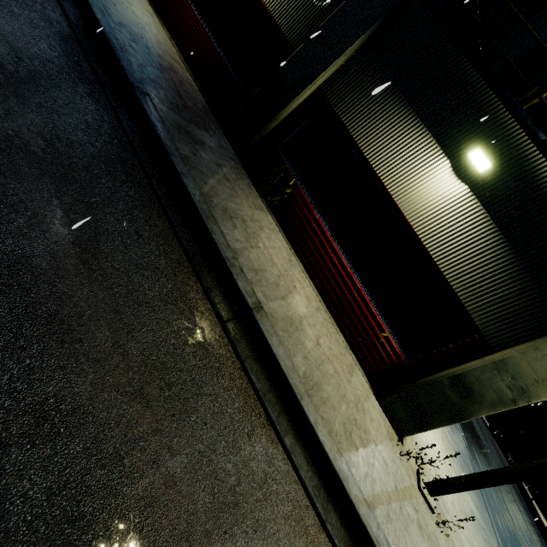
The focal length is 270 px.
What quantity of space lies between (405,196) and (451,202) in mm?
878

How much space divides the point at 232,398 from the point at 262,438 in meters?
0.59

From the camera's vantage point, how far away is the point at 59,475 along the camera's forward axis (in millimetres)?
1672

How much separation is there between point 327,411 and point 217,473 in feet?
6.79

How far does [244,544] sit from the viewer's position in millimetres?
2352

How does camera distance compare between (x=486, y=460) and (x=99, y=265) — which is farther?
(x=486, y=460)

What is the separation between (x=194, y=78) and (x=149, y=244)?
713cm

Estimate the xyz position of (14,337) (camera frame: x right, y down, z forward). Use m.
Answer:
(-1.74, 0.43, 1.84)

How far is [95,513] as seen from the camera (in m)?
1.71

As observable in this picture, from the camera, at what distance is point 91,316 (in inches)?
91.0

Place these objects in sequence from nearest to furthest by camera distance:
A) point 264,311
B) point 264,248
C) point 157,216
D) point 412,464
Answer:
point 157,216, point 264,311, point 264,248, point 412,464

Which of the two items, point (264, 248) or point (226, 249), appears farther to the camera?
point (264, 248)

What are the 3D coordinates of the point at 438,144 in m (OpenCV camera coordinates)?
(3.39, -2.66, 5.61)

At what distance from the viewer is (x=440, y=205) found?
18.6ft

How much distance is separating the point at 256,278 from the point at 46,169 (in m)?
2.85

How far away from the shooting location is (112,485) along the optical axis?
1851mm

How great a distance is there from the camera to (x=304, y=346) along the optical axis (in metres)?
4.55

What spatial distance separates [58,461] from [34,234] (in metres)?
1.74

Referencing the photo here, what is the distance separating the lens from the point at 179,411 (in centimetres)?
251

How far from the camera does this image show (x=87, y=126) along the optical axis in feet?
11.4

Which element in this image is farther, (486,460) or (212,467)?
(486,460)

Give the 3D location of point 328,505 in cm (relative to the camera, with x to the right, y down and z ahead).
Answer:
(67, 283, 334)

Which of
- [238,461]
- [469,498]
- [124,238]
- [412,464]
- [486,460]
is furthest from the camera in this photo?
[486,460]
